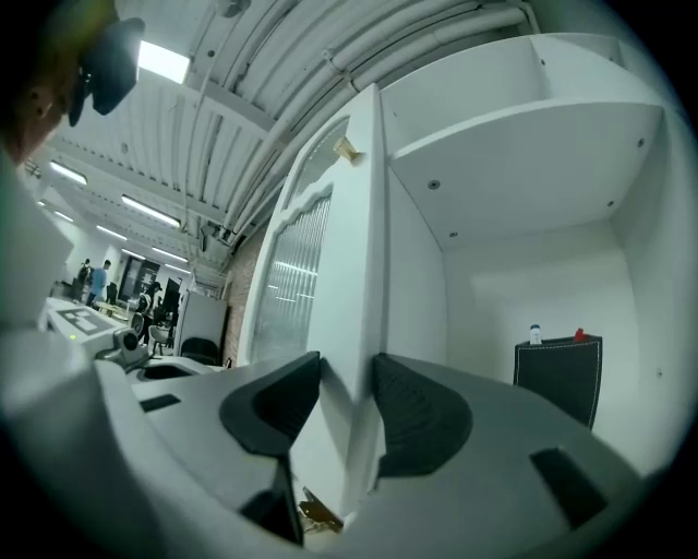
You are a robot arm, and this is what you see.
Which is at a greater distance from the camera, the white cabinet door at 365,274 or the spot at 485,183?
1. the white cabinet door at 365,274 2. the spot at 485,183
2
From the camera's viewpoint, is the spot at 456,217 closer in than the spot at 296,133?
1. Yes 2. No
1
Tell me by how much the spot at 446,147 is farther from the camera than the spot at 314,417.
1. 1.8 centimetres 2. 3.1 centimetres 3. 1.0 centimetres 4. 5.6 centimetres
2
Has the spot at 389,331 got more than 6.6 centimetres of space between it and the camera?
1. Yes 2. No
1
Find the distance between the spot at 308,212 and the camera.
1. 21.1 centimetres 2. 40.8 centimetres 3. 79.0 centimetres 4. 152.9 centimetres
1
